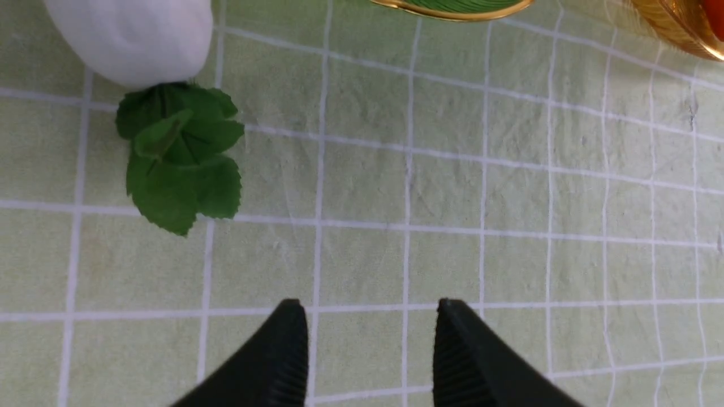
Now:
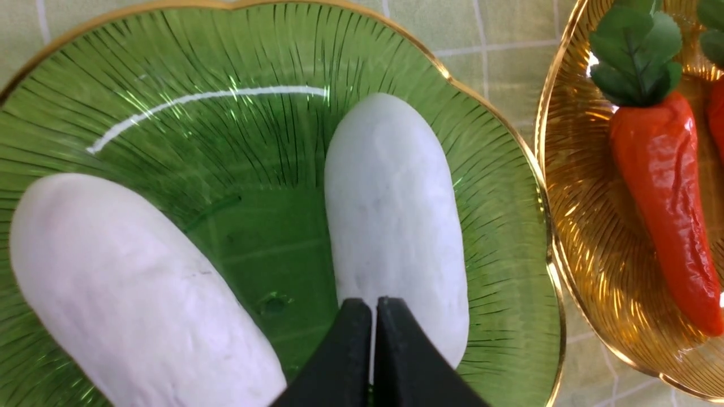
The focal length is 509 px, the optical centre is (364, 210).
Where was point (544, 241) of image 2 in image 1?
out of view
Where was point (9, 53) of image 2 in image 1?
out of view
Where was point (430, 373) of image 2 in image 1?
on the gripper
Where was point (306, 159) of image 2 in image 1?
out of view
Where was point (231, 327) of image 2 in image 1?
out of view
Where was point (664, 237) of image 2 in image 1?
out of view
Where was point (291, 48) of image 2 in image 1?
out of view
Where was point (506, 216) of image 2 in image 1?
out of view
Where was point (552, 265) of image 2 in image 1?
out of view
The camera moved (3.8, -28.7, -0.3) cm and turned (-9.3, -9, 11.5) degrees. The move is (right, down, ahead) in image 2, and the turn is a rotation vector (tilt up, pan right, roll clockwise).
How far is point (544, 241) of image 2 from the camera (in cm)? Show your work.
Match in image 1: out of view, so can't triangulate
Depth ≈ 22.7 cm
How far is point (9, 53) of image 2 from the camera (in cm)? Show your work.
Match in image 1: out of view, so can't triangulate
Depth ≈ 19.9 cm
